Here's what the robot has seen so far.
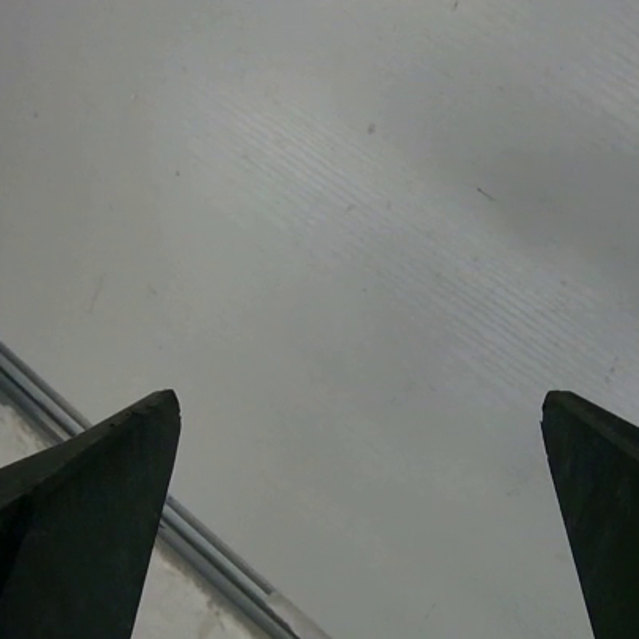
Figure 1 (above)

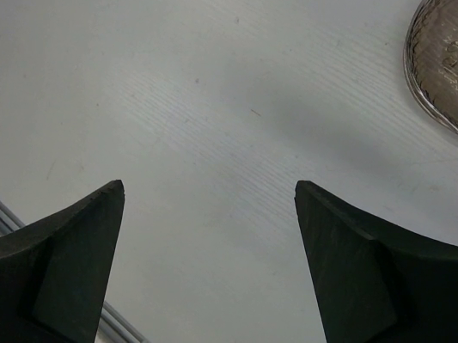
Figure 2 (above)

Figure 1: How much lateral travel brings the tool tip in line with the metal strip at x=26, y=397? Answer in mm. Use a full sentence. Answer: The left/right displacement of the metal strip at x=26, y=397 relative to the tool tip is 234 mm left.
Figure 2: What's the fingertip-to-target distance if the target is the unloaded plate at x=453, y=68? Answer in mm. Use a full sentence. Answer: The gap between the jaw tips and the unloaded plate at x=453, y=68 is about 201 mm.
